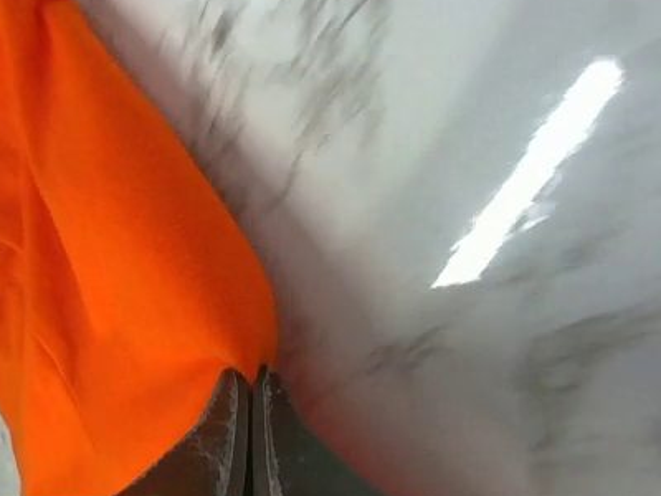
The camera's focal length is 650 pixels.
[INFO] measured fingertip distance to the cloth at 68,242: 78 mm
